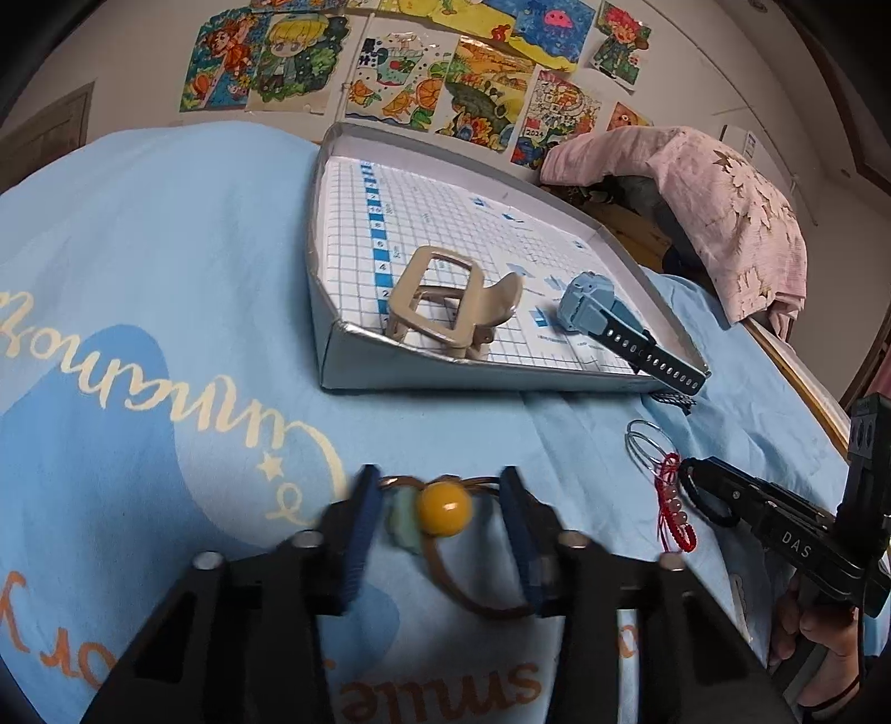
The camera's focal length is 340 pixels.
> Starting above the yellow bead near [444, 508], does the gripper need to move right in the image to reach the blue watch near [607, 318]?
Yes.
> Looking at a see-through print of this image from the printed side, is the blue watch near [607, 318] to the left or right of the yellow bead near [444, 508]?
Right.
